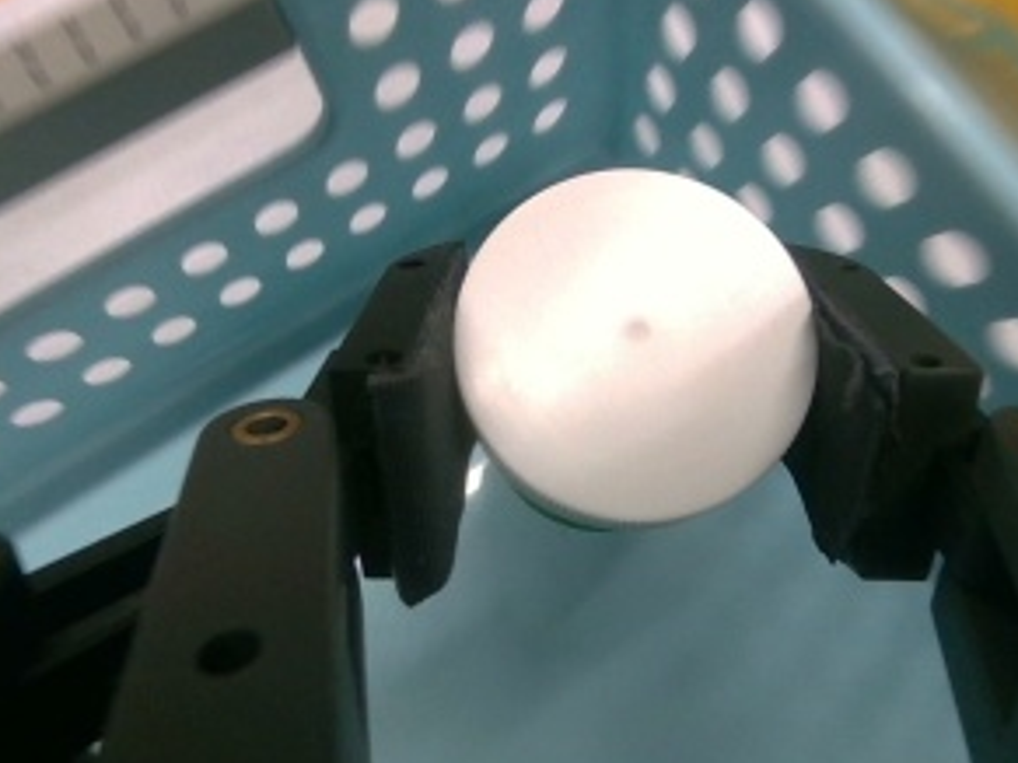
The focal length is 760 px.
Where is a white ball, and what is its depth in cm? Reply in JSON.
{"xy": [638, 341], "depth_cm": 8.2}
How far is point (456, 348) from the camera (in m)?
0.090
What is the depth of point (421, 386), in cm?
8.0
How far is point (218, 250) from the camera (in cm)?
14.0
